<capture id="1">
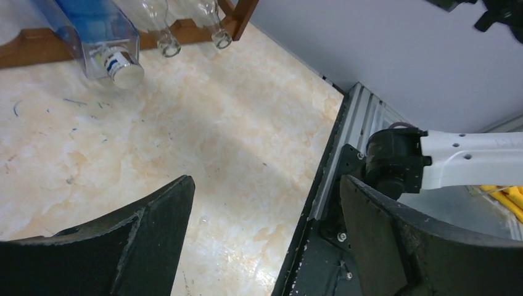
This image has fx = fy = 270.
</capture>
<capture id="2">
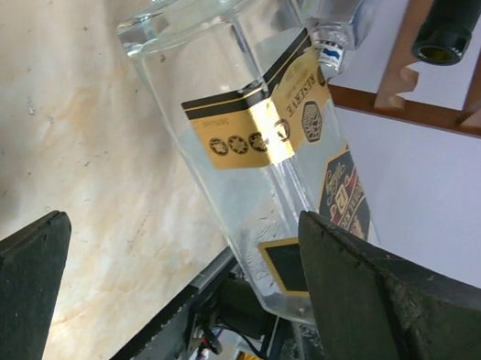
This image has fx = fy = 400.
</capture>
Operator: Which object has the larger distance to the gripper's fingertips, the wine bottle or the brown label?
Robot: the wine bottle
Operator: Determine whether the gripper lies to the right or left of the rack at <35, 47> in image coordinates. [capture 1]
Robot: right
